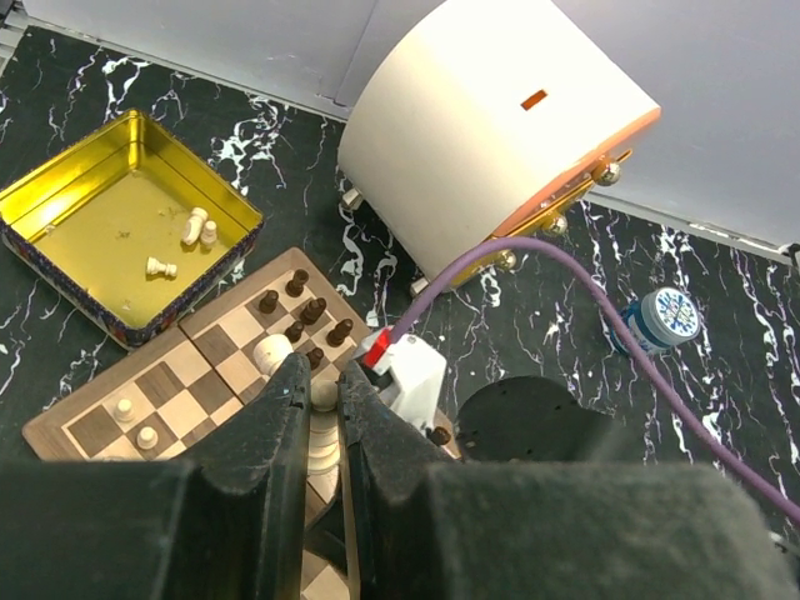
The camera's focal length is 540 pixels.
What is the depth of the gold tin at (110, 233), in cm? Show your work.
Real span ≈ 18.0 cm
Edge pixels: (57, 288), (191, 153)
Apparent span = √((191 − 57)² + (288 − 153)²) = 190 px
Distance from the camera = focal length × real span / apparent span = 540 × 18.0 / 190 = 51.2 cm
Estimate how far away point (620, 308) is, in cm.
67.6
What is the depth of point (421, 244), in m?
0.49
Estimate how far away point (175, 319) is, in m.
0.48
